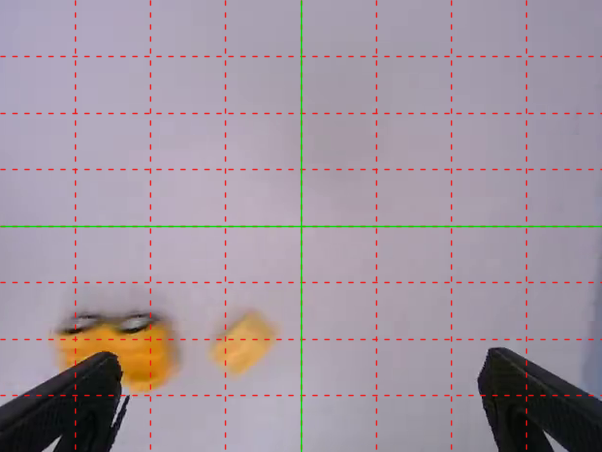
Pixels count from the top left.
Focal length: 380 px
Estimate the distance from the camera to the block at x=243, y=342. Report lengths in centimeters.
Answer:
Around 30.6 centimetres.
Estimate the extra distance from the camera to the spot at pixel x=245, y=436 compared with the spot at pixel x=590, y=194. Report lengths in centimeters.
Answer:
8.9 centimetres.
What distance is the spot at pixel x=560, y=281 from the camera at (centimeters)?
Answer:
About 29.3 centimetres from the camera.
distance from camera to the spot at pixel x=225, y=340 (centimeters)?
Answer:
Approximately 30.8 centimetres.
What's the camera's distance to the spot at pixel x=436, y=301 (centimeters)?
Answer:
Somewhere near 30.5 centimetres.
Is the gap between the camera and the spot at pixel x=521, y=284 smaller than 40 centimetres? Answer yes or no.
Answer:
yes
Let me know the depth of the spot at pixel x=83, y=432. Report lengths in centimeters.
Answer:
The depth is 8.2 centimetres.
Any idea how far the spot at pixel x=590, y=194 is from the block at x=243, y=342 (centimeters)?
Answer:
roughly 28.3 centimetres
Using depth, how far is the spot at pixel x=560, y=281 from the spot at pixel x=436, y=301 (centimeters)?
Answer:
Best guess: 9.5 centimetres.
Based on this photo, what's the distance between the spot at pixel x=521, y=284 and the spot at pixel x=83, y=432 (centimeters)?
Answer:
It comes to 30.7 centimetres.
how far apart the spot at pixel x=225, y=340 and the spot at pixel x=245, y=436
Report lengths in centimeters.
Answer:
Somewhere around 12.2 centimetres.
